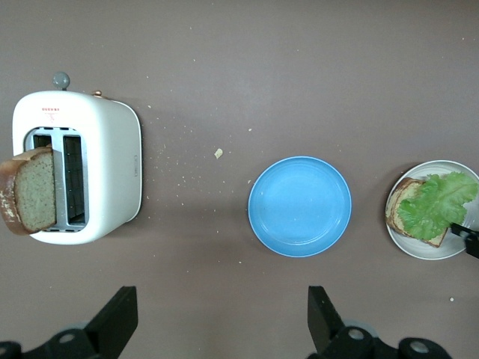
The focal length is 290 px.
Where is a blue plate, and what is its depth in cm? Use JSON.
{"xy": [300, 197], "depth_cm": 57.1}
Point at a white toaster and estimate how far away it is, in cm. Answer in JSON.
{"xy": [92, 132], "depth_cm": 40.1}
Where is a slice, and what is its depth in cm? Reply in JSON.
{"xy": [27, 179], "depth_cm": 35.9}
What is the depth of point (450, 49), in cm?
53.8
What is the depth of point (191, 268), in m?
0.60
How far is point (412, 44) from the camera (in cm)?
53.7
